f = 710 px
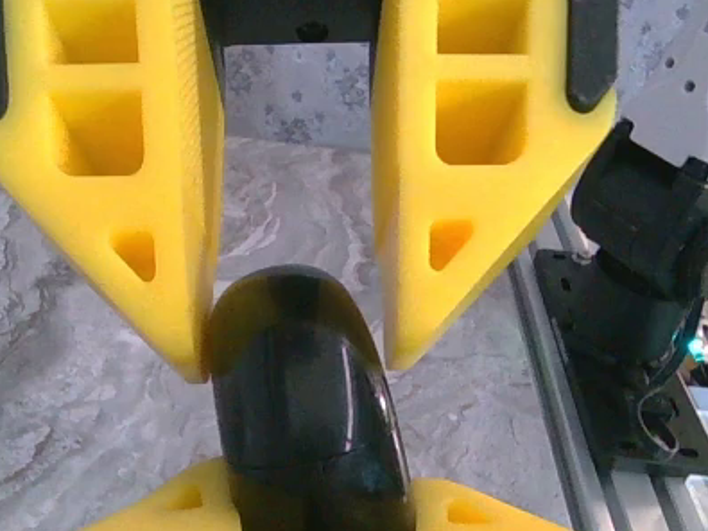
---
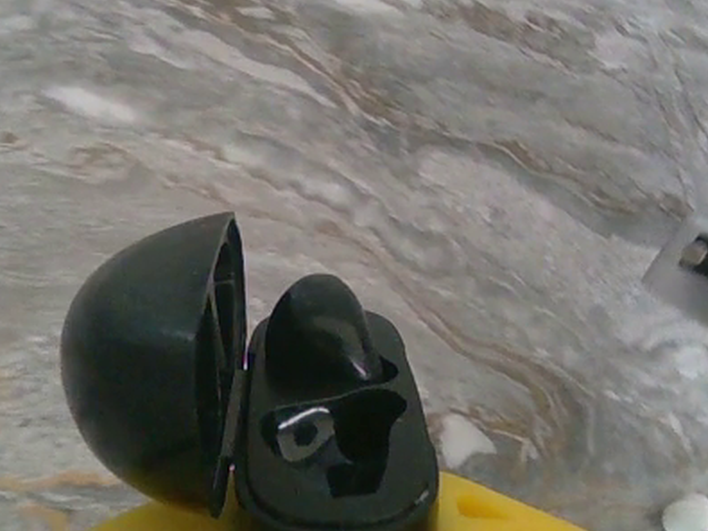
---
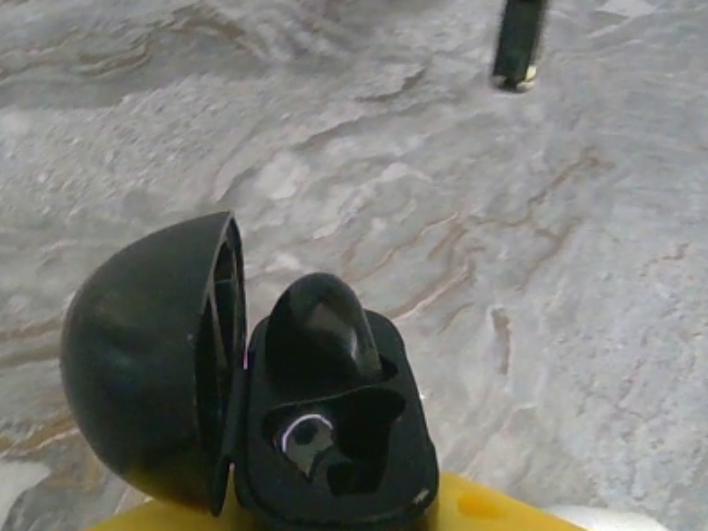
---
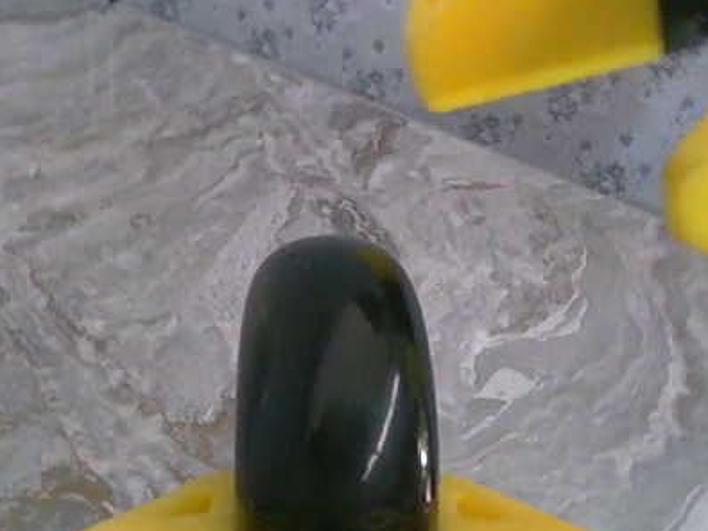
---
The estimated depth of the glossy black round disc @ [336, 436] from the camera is 6.1 centimetres.
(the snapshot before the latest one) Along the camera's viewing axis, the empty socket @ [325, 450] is 7.4 centimetres out.
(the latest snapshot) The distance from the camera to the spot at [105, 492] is 29.4 centimetres.
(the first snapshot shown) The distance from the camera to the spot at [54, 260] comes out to 46.3 centimetres.
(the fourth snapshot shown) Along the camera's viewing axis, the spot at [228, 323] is 37.8 centimetres out.
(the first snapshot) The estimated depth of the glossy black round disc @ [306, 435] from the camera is 7.4 centimetres.
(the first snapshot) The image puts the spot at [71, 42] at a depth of 9.0 centimetres.
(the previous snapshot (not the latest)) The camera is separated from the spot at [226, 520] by 7.4 centimetres.
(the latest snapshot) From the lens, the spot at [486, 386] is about 38.8 centimetres away.
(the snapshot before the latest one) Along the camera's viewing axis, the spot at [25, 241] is 20.5 centimetres out.
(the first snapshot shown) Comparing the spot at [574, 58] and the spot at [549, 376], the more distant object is the spot at [549, 376].
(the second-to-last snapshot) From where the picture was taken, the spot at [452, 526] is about 7.6 centimetres away.
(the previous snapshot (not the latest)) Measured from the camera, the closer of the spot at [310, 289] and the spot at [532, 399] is the spot at [310, 289].
